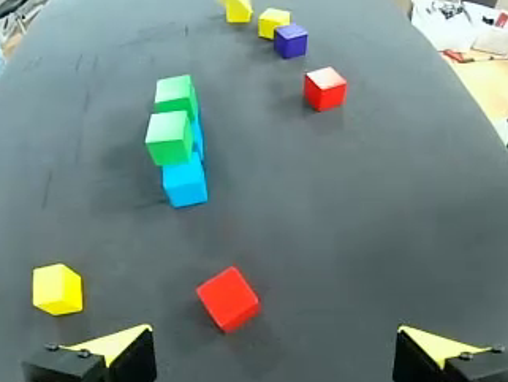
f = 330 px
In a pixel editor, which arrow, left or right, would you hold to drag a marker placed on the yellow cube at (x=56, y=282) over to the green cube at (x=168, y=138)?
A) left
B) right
B) right
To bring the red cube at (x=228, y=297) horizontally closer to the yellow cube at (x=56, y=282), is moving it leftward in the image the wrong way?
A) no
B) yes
A) no
